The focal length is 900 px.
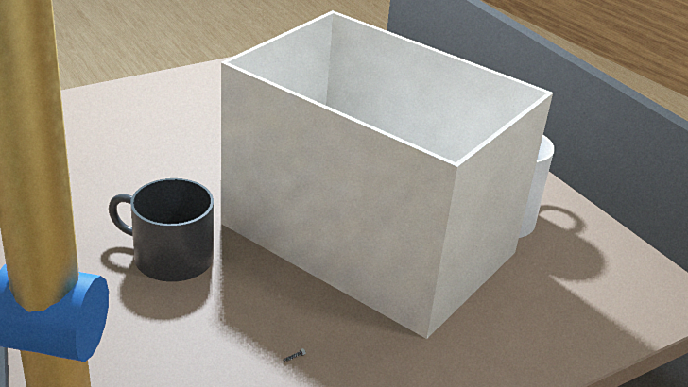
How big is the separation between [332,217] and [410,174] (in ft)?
0.429

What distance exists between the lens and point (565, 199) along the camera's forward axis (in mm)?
1202

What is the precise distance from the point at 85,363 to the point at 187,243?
0.887 ft

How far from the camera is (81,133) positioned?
1244 mm

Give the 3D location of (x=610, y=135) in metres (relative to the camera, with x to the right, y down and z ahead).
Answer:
(0.365, -0.080, 1.241)

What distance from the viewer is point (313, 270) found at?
1.029m

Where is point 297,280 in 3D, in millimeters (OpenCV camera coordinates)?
(-53, 99, 1023)

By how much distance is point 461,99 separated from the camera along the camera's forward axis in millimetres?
1045

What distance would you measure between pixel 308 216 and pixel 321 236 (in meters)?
0.026

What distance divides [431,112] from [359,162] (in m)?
0.201

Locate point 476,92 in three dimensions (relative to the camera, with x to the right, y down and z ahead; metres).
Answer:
(0.151, -0.115, 1.028)

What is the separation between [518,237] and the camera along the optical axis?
3.557 ft

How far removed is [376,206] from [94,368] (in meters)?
0.326

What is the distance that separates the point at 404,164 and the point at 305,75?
285 millimetres

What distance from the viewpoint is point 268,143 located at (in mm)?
983

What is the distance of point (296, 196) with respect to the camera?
3.258 ft

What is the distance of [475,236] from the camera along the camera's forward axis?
0.958m

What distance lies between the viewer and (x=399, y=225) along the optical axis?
3.002 feet
